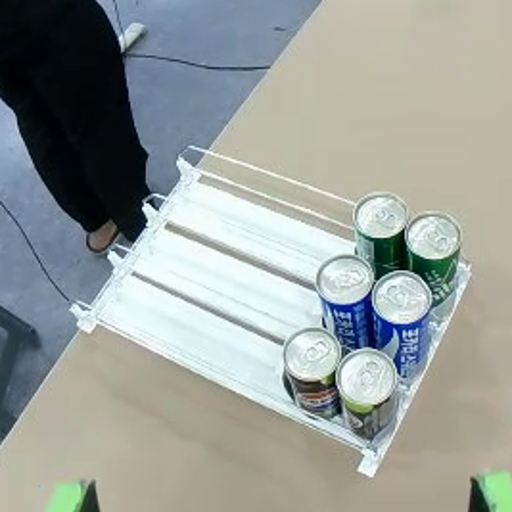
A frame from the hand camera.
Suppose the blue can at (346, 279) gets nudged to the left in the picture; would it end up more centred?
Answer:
yes
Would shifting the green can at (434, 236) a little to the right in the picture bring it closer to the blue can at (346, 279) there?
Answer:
no
